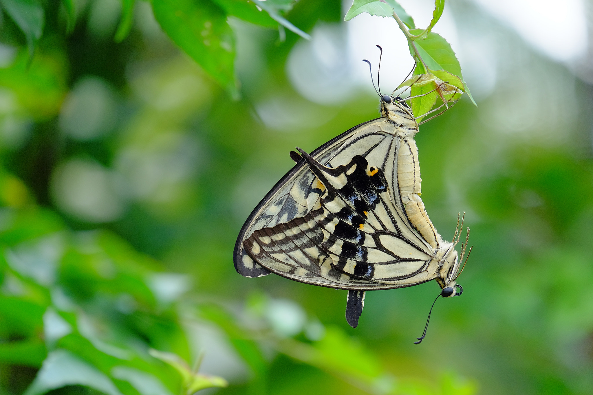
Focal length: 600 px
please estimate depth for the green leaf located at (439, 55)
Answer: around 15.3 cm
distance camera the green stem located at (411, 41)
Answer: around 15.0 cm
distance from pixel (342, 173) to the green stem located at (411, 41)?
Answer: around 4.0 cm
Give me the range from the camera to pixel (389, 117).
Answer: around 16.4 cm
the depth at pixel (342, 173)?
Answer: around 16.6 cm
Compute the depth of pixel (284, 245) in camera coordinates.
Answer: around 17.4 cm
depth of pixel (411, 174)
Answer: around 16.6 cm
Distance of pixel (284, 245) relative to the green leaf located at (439, 55)?
Answer: around 6.8 cm
